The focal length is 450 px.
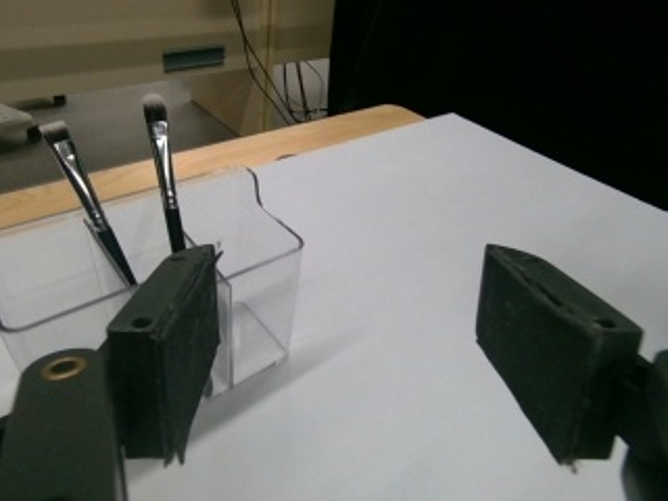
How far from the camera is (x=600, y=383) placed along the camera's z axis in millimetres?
71

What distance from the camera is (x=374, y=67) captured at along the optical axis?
1468 mm

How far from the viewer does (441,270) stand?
35.8cm

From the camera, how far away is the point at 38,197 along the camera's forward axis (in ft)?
1.280

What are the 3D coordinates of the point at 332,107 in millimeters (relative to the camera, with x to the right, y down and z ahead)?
(-7, -498, 1582)

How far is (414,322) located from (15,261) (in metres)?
0.232

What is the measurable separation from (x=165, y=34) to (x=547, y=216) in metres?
1.279

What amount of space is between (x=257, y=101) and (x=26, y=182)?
84.1cm

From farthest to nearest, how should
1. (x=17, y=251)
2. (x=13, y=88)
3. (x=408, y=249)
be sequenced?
(x=13, y=88)
(x=408, y=249)
(x=17, y=251)

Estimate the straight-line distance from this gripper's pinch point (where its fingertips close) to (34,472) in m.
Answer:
0.077

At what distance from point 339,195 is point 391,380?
20.2 cm

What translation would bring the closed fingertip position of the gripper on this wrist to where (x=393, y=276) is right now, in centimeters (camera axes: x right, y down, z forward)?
(4.2, 1.2, 23.0)

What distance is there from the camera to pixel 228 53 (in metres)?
1.485

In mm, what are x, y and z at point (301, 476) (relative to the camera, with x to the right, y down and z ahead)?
(-16, 109, 218)

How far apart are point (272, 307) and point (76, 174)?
0.109m

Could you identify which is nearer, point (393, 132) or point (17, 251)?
point (17, 251)

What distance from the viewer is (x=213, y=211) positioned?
244mm

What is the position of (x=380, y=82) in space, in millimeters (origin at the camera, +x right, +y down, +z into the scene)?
(152, -557, 1514)

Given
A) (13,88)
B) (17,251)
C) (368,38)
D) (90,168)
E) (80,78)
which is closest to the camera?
(17,251)

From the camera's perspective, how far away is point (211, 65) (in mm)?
1474

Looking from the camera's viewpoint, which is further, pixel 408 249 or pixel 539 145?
pixel 539 145

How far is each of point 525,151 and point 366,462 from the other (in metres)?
0.450

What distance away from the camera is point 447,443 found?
0.243 m

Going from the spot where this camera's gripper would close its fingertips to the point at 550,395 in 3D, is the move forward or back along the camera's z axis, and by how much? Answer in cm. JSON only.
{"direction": "back", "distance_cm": 3.4}

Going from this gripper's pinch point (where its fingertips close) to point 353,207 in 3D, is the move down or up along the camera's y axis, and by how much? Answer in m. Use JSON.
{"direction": "up", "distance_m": 0.046}

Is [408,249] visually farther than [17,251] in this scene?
Yes

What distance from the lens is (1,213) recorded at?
36.6 cm
